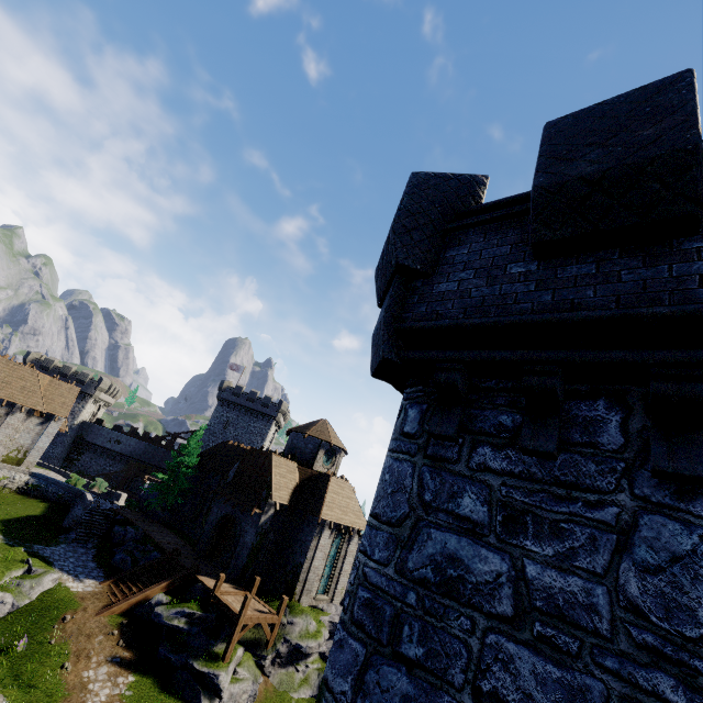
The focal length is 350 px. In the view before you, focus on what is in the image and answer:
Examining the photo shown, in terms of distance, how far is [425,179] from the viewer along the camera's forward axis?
553 cm

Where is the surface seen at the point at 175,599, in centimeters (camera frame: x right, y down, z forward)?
(-1048, 1472, 2089)

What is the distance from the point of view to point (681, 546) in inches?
104

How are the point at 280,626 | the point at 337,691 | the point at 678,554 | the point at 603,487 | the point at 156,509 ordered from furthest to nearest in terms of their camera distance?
the point at 156,509 → the point at 280,626 → the point at 337,691 → the point at 603,487 → the point at 678,554

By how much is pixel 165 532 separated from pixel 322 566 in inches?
585

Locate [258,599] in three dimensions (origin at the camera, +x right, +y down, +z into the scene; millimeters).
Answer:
(-6226, 16615, 23578)

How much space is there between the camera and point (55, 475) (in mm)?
38438

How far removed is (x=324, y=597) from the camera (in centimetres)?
2717

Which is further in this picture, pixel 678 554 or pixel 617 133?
pixel 617 133

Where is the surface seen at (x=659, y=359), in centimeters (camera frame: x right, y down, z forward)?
(259, 7, 296)

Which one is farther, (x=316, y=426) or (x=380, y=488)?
(x=316, y=426)

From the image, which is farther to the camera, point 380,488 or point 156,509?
point 156,509

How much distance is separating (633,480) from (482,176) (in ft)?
15.8

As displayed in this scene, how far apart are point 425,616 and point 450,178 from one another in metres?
5.83

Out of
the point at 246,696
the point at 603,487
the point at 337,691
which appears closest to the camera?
the point at 603,487

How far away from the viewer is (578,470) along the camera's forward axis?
3252 millimetres

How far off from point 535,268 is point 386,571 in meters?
3.76

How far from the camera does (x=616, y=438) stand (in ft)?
10.5

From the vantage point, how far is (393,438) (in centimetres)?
467

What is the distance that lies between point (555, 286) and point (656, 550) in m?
2.48

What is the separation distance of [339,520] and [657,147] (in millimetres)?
29415

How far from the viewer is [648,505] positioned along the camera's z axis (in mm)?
2861

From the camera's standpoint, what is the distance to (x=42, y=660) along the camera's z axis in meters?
16.8
